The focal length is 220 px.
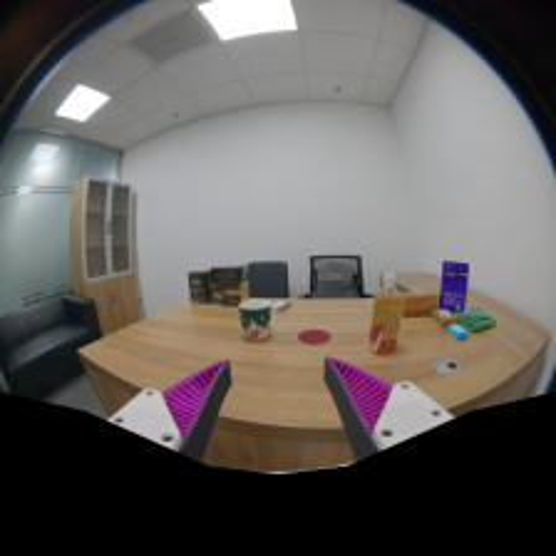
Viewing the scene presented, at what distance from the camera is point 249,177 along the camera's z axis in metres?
2.026

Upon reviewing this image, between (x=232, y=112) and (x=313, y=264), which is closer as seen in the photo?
(x=313, y=264)

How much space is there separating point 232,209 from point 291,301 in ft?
4.827

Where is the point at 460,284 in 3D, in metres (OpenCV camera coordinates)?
(0.658, 0.027, 0.575)

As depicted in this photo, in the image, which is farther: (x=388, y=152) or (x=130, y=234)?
(x=130, y=234)

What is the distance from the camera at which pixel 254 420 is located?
0.887 feet

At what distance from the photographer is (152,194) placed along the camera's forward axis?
7.224 ft

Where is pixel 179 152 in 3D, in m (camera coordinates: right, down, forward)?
(-1.190, -1.486, 2.079)

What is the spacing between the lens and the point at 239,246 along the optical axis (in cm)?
214.3

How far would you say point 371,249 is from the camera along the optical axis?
196.4 centimetres

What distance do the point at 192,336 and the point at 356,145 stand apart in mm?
2218

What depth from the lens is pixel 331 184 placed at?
1.927 m

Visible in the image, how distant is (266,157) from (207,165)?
26.39 inches

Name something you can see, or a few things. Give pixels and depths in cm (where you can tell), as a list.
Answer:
- dark sofa [38,343]
- small white-and-green cup-like container [256,318]: 55.6 cm
- purple box [455,286]: 59.3 cm

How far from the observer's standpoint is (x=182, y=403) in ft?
0.278

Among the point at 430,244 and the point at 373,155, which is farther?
the point at 373,155

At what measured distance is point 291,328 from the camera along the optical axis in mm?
648

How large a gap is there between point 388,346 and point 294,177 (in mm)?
1905
